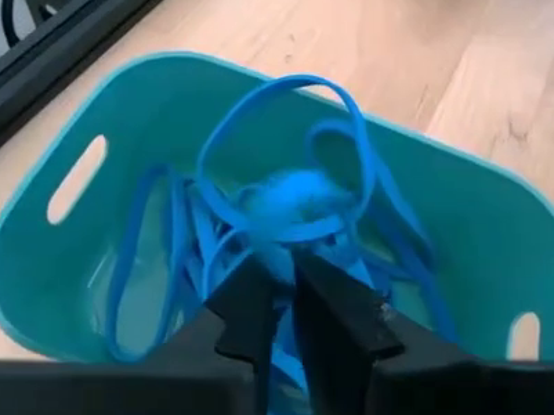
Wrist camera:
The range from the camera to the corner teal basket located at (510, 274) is 15 centimetres.
